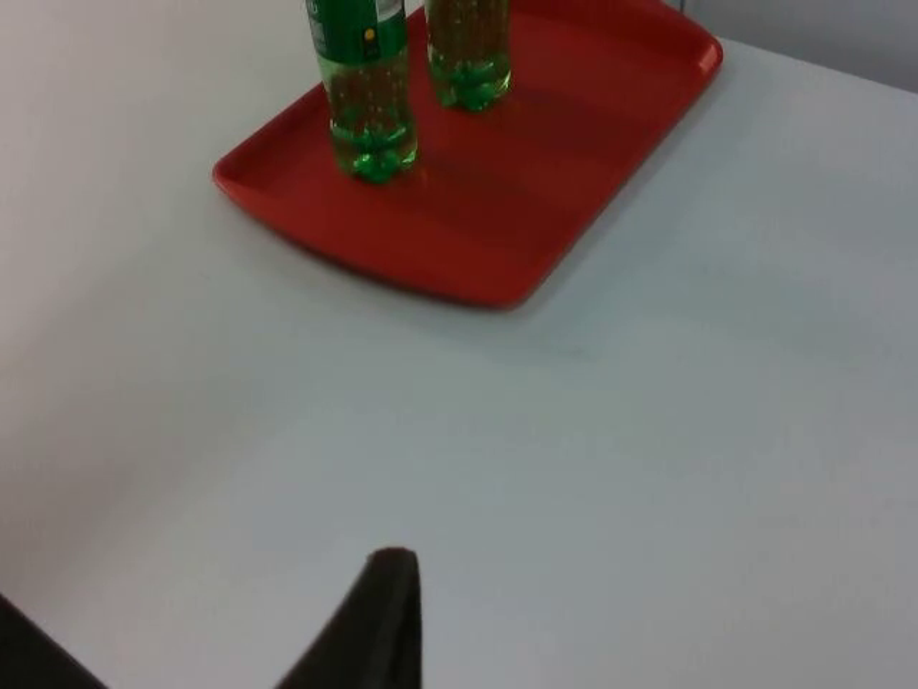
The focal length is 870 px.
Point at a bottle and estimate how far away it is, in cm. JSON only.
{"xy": [359, 35], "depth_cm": 54.3}
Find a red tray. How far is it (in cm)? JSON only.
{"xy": [508, 183], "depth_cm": 62.2}
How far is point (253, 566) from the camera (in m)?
0.43
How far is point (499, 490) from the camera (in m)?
0.46
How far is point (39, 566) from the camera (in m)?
0.44
